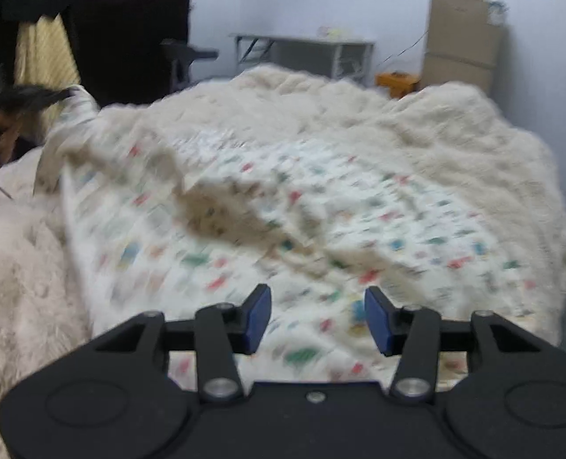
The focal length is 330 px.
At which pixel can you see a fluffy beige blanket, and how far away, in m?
[437,126], 0.572 m

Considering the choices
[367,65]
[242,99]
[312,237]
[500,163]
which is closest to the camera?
[312,237]

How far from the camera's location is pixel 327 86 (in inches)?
51.49

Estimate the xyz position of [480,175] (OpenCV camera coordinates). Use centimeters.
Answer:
(31.5, -8.5, 45.1)

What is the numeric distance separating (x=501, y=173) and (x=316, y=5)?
2273 mm

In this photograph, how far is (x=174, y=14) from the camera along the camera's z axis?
196.3cm

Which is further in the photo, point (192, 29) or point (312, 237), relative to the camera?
point (192, 29)

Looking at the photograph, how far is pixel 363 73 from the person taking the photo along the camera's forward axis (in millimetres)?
2033

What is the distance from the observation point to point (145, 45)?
1.914 m

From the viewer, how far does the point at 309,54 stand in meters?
2.068

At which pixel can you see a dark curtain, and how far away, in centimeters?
[133, 9], 171.8 centimeters

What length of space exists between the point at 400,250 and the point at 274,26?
2741mm

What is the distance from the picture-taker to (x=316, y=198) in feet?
1.083

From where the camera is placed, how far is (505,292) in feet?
0.871

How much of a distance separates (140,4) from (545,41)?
2622mm

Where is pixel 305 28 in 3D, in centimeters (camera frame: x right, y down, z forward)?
(14.4, -157.9, 221.5)

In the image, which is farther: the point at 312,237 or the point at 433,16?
the point at 433,16

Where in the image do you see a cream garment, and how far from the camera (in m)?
(306, 201), 0.322 m

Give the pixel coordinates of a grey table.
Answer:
[306, 48]

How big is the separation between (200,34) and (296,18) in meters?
0.809

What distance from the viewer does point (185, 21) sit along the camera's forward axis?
2.058m
